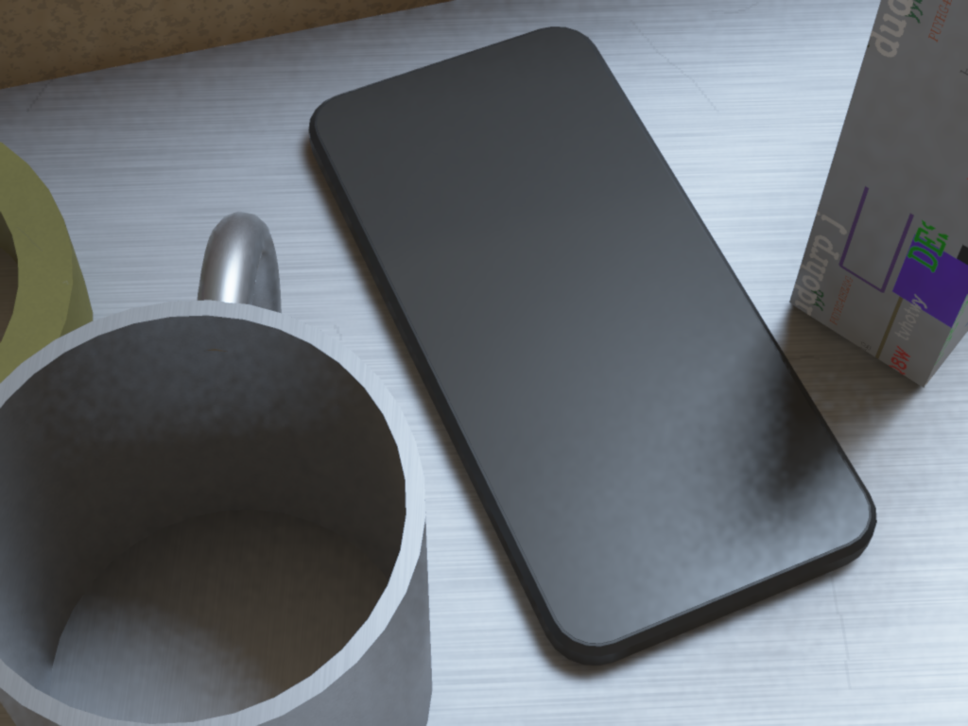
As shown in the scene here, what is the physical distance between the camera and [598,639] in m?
0.33

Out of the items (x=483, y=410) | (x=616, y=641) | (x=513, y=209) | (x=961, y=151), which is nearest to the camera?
(x=961, y=151)

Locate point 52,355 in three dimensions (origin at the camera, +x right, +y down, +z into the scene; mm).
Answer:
(-71, -1, 282)

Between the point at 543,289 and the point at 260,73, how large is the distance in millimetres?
95

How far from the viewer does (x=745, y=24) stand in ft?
1.39

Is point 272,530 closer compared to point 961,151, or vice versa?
point 961,151

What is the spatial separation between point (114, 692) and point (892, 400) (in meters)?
0.17

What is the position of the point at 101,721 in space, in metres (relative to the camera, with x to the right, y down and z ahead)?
(-0.056, 0.052, 0.250)

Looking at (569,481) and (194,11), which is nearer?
(569,481)

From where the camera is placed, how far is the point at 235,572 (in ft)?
1.12

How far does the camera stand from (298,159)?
40.1 centimetres

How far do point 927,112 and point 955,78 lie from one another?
0.45 inches

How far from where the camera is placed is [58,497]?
310 millimetres

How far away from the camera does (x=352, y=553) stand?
13.59 inches

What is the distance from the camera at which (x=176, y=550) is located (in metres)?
0.34

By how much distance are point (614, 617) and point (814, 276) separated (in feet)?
0.29

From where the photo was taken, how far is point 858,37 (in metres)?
0.42

